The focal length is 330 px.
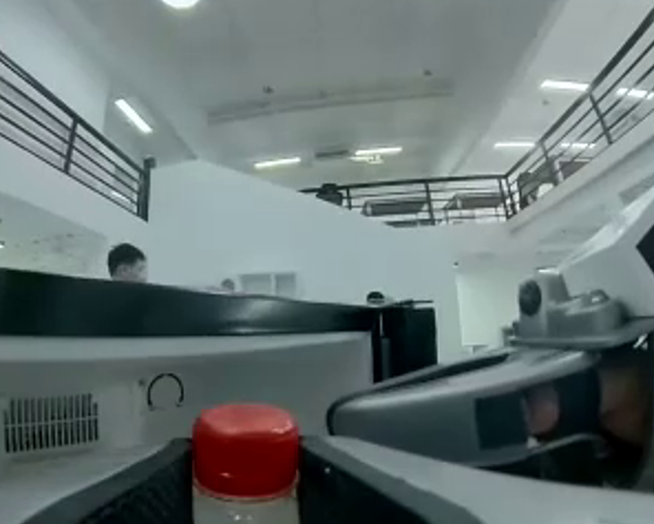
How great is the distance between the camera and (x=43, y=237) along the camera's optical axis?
3.52 metres

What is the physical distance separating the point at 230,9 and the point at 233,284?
162.70 inches

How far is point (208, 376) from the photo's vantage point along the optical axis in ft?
1.17

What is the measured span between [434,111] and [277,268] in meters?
5.57

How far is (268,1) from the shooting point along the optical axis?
4260 millimetres

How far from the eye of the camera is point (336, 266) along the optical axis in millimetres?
4088

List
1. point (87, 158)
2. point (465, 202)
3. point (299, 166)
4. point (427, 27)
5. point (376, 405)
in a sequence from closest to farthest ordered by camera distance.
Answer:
point (376, 405)
point (87, 158)
point (427, 27)
point (465, 202)
point (299, 166)

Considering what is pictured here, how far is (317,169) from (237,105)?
9.654 feet

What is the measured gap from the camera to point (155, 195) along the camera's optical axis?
4.36 meters

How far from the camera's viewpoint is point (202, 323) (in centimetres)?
13.7

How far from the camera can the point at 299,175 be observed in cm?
867.0

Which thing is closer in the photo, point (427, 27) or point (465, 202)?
point (427, 27)

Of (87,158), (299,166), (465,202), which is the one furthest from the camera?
(299,166)

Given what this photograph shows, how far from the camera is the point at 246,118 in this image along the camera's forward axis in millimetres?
6785

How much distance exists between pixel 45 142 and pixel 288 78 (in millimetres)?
4596

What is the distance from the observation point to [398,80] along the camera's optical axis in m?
6.31

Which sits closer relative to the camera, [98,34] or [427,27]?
[98,34]

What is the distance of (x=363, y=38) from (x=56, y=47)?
183.72 inches

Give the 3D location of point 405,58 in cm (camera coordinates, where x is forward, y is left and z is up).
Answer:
(576.5, -156.1, 369.6)

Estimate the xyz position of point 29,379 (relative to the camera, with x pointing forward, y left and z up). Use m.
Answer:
(0.202, 0.247, -0.101)

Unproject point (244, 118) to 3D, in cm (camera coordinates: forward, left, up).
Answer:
(677.2, 168.5, 313.9)

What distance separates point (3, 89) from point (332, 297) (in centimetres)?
411.7
